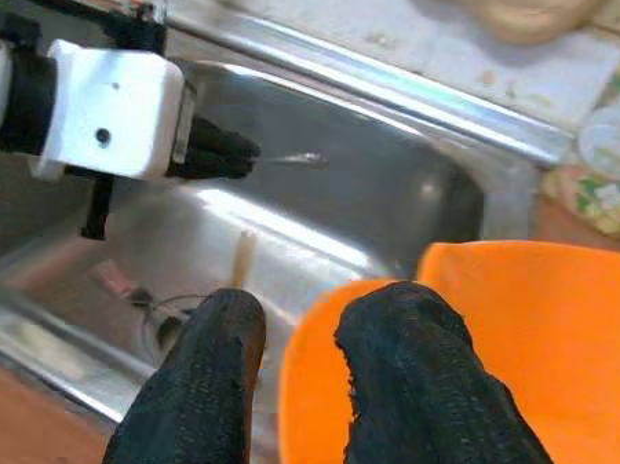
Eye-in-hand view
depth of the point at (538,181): 487mm.
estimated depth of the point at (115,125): 216mm.
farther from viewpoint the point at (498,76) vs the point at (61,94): The point at (498,76).
